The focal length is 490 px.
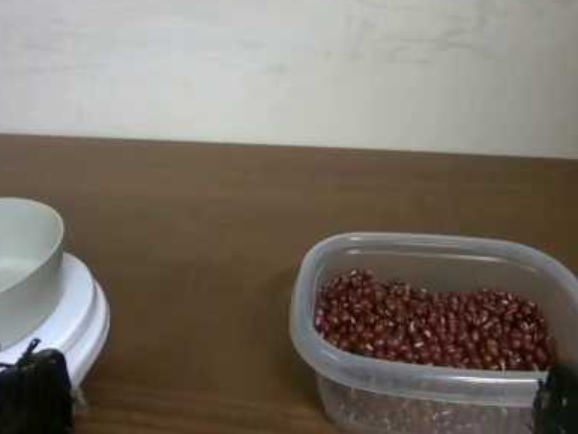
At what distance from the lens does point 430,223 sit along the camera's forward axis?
466mm

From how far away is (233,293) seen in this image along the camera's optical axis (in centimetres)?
38.1

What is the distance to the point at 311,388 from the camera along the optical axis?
30.3 centimetres

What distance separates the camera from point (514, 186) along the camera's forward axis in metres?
0.525

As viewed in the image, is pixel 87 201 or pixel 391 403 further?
pixel 87 201

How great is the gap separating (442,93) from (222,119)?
0.273 meters

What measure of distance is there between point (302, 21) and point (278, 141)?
0.152 metres

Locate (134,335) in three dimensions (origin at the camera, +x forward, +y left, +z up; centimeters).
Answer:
(34.5, 10.7, -8.2)

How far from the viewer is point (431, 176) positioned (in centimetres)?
54.9

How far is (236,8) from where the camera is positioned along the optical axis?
1.808 feet

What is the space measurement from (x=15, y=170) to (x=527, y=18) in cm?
60.3

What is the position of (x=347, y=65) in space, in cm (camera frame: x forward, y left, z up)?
(56.7, -7.0, 17.9)

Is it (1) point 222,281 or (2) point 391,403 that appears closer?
(2) point 391,403

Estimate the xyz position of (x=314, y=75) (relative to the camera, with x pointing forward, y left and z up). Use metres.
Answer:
(0.579, -0.031, 0.169)

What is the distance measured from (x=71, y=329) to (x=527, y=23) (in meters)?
0.530

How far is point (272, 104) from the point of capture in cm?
60.4

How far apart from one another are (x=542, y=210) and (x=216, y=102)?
39.6cm

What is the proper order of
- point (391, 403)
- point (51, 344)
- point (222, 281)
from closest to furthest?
point (391, 403) < point (51, 344) < point (222, 281)

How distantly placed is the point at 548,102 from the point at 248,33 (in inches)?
14.30

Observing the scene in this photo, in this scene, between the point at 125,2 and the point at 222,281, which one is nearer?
the point at 222,281

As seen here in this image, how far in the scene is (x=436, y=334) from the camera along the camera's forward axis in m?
0.276

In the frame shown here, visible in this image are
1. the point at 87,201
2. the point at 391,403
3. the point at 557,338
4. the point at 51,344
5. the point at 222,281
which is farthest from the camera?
the point at 87,201

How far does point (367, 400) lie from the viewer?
24.4 centimetres
